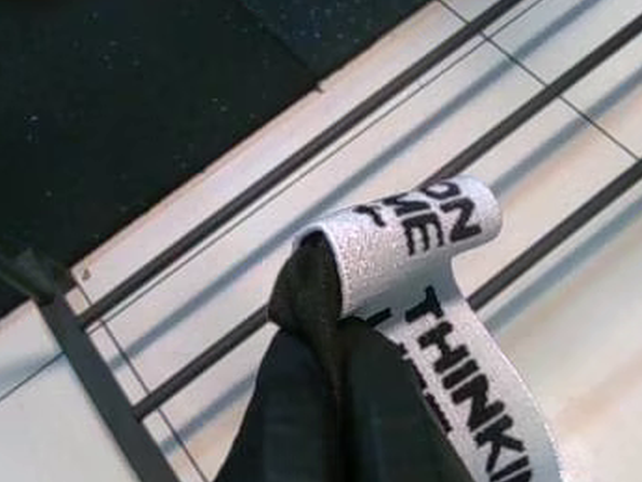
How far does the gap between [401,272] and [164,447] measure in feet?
2.138

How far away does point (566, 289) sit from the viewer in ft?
2.393

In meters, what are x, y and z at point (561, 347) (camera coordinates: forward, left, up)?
(0.707, -0.221, -0.098)

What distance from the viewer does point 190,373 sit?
0.693 metres

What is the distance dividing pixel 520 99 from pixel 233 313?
38.4cm

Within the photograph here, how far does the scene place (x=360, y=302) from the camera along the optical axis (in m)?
0.107

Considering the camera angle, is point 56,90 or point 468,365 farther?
point 56,90

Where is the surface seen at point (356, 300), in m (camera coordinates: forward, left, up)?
(0.105, -0.005, -0.008)

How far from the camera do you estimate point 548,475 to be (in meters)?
0.144

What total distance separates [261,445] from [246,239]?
73.2 centimetres

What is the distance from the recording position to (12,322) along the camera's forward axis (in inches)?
31.38

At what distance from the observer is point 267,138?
85.0cm

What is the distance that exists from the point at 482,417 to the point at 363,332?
4.6cm

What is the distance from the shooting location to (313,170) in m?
0.823

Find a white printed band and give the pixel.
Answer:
(458, 373)

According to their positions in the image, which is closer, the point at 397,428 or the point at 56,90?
the point at 397,428

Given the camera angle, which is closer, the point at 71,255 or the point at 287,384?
the point at 287,384

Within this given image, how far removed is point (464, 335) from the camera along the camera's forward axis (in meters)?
0.127
